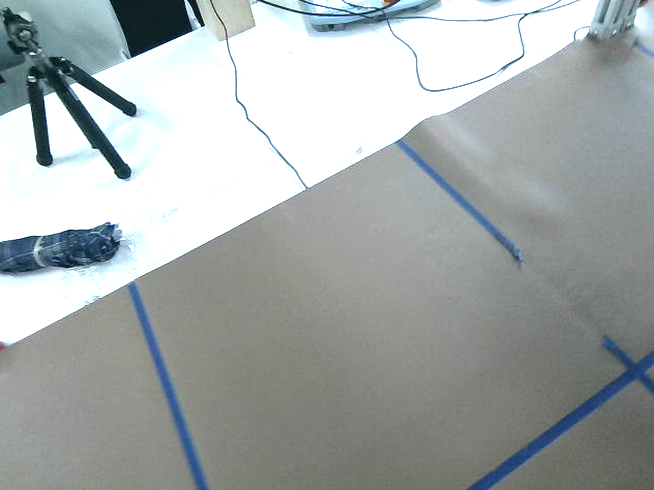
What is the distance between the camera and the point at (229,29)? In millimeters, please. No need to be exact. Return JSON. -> {"value_mm": 1097}
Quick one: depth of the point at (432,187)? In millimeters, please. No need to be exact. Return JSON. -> {"value_mm": 618}
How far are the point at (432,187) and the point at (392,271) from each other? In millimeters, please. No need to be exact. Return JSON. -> {"value_mm": 135}
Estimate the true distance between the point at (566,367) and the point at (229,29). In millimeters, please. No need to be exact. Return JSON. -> {"value_mm": 988}
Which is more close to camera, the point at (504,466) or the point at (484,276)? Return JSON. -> {"value": "point at (504,466)"}
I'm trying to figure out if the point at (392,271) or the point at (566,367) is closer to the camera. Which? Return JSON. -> {"value": "point at (566,367)"}
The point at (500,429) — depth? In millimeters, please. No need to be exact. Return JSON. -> {"value_mm": 442}
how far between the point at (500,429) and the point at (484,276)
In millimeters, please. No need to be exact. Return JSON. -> {"value_mm": 165}
